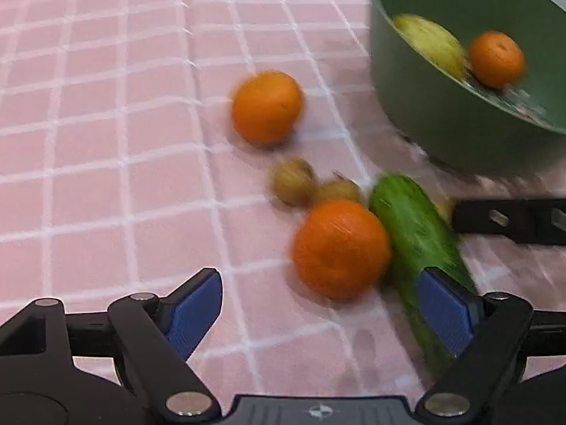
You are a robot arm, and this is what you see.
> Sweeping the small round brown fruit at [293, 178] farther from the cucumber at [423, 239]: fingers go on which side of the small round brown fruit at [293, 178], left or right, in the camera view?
right
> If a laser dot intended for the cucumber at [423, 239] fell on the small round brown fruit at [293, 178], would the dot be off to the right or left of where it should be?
left
